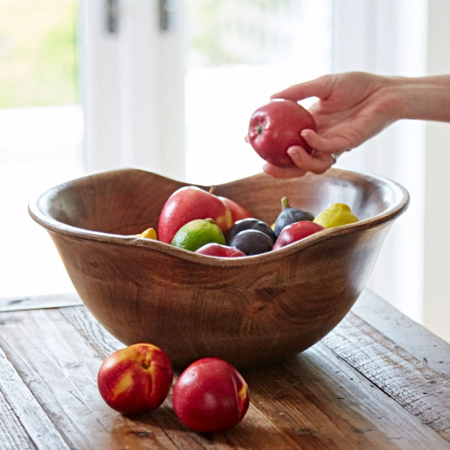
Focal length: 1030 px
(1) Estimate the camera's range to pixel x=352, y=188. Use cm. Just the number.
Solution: 121.2
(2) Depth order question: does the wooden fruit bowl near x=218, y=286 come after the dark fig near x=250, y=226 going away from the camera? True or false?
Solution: False.
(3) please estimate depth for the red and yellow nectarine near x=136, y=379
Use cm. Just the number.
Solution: 93.7
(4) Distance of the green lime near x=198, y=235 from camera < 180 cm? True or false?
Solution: True.
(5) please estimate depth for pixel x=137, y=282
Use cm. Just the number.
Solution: 95.7
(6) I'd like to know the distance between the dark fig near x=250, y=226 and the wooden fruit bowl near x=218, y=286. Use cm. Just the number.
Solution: 17.3
